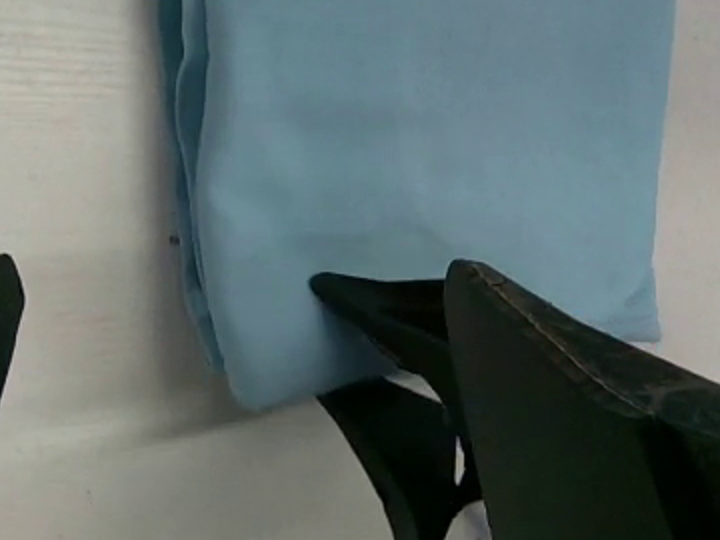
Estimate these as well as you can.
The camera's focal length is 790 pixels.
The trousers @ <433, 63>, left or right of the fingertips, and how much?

right: 86 millimetres

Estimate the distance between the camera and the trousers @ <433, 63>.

367 millimetres

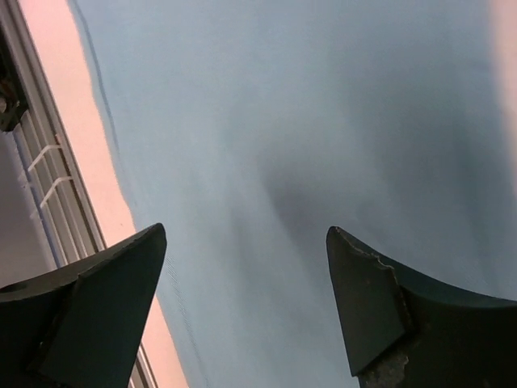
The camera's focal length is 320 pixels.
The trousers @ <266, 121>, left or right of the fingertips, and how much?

right: 10 millimetres

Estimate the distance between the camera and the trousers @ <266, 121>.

199 millimetres

